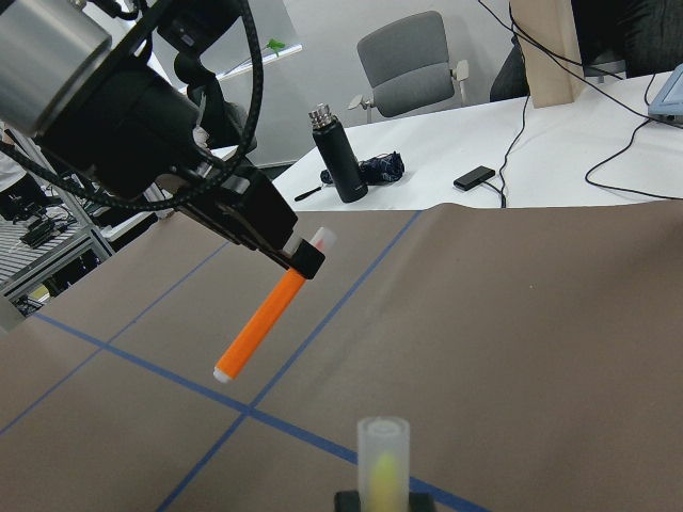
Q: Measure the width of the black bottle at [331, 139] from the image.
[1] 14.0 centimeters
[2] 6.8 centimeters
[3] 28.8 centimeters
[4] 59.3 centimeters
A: 2
